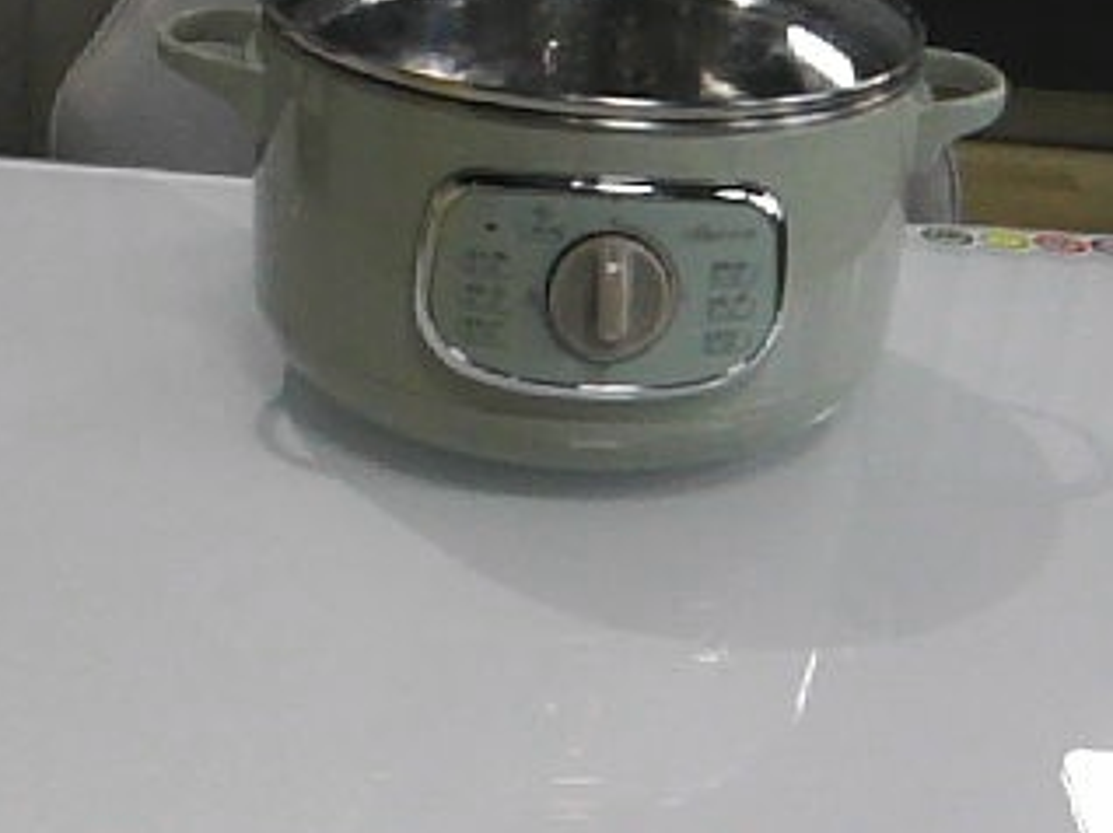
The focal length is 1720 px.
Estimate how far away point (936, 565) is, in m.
0.59
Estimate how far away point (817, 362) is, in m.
0.60
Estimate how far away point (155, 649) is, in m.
0.52
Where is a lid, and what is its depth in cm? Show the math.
Position in the image: (561, 15)
Endpoints: (264, 5), (904, 5)
Span in pixels = 904 − 264 = 640 px
Real span ≈ 23.6 cm
Depth = focal length × real span / span in pixels = 1720 × 23.6 / 640 = 63.4 cm
